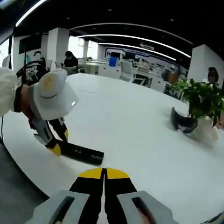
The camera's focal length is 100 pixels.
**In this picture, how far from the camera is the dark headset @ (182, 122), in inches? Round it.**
~17 inches.

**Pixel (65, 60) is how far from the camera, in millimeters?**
~2092 millimeters.

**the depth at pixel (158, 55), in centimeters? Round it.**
~395 centimeters.

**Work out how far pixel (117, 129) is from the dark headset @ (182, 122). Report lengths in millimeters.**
~376 millimeters.

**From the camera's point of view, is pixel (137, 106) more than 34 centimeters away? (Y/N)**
Y.

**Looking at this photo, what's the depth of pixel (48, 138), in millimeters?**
~170 millimeters.

